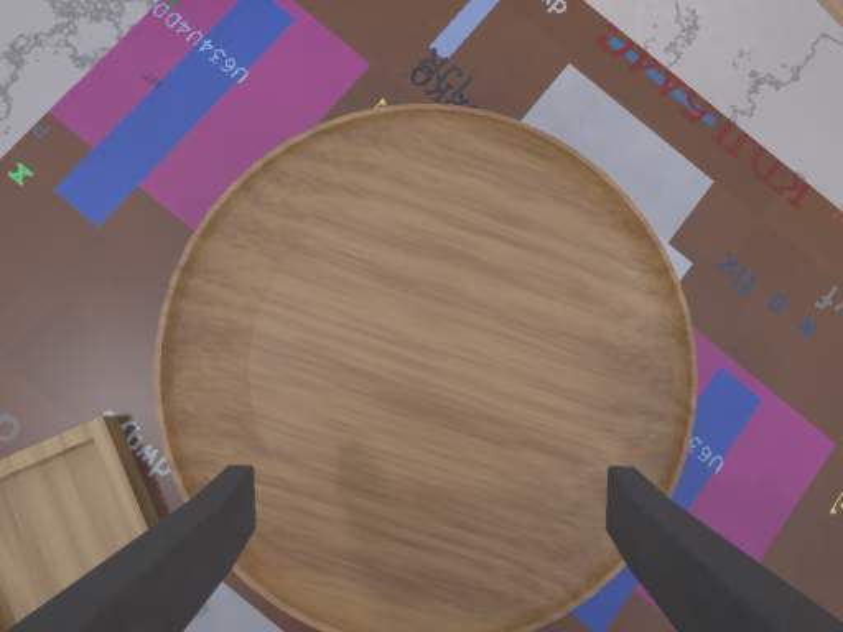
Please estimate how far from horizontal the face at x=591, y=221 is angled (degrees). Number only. 23
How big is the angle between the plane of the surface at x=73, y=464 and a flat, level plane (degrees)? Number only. 0
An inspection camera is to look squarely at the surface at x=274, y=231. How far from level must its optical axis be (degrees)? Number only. 73
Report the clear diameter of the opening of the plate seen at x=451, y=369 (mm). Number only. 186
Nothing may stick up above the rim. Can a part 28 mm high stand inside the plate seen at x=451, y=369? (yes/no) No.
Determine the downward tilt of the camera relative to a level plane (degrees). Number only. 81
